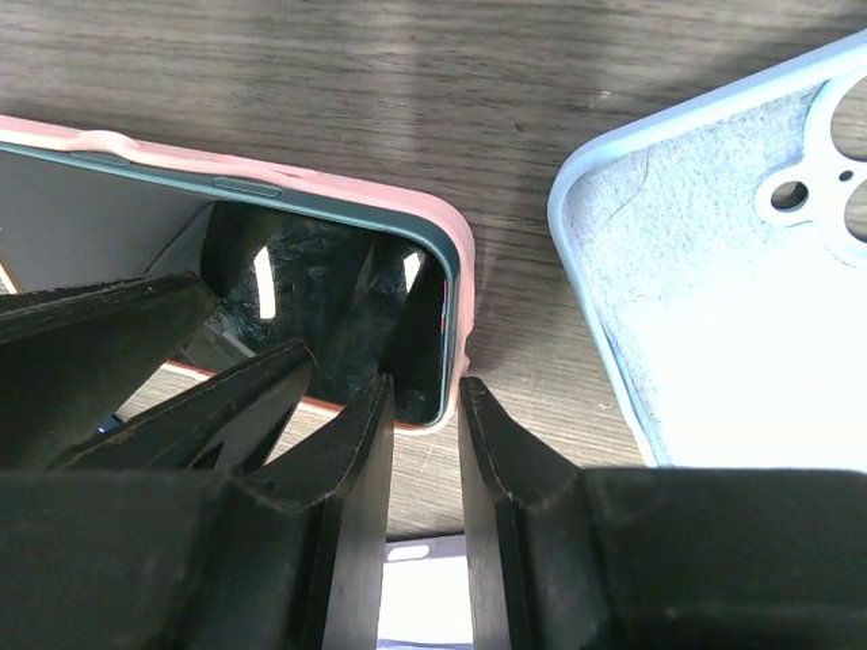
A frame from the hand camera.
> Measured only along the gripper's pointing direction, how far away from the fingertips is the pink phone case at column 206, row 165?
30 millimetres.
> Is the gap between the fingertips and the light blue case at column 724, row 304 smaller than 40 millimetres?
nope
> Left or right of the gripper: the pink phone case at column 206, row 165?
The pink phone case at column 206, row 165? left.
